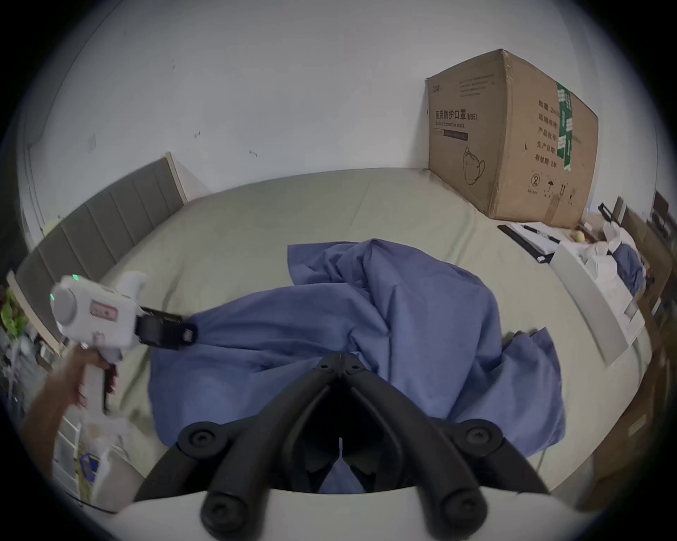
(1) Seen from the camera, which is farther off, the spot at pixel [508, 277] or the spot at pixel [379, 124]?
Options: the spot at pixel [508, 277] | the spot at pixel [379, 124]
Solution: the spot at pixel [379, 124]
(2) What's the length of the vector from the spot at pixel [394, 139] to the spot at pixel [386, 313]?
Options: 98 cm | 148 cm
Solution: 98 cm
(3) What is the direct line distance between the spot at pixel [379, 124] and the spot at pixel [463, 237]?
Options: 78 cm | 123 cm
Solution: 78 cm
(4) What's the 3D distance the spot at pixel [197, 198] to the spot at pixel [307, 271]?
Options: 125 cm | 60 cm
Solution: 125 cm
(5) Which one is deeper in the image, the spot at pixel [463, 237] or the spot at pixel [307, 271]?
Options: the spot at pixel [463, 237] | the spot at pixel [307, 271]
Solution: the spot at pixel [463, 237]
